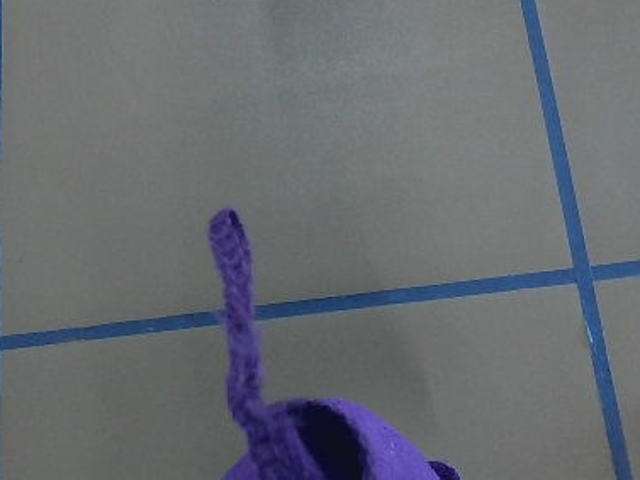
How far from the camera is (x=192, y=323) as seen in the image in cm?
53.5

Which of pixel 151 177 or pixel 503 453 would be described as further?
pixel 151 177

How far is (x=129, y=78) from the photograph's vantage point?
57.7cm

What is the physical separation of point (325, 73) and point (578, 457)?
1.003 ft

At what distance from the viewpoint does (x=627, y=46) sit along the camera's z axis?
1.819 ft

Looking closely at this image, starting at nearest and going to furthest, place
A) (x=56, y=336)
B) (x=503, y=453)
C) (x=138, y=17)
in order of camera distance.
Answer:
1. (x=503, y=453)
2. (x=56, y=336)
3. (x=138, y=17)

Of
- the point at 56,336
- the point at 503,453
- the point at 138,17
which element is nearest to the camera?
the point at 503,453

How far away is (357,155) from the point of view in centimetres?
55.2

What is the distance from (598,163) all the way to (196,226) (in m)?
0.278

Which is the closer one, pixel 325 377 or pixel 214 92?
pixel 325 377

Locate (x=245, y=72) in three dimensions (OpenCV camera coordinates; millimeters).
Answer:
(-55, -124, 571)

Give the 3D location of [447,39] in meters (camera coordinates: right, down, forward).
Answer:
(0.091, -0.144, 0.565)

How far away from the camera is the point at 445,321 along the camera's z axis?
52.4 cm

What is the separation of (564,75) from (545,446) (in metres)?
0.251

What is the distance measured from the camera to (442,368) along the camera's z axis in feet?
1.700

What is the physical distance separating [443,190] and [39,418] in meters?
0.316

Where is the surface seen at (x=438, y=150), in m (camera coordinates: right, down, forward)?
(0.082, -0.063, 0.549)

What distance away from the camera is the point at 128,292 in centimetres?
54.3

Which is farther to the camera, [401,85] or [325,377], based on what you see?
[401,85]

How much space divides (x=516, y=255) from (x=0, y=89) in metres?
0.398

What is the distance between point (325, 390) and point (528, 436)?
0.428 ft

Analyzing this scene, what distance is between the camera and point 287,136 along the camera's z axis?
1.832 ft

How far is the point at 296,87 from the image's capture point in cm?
56.6
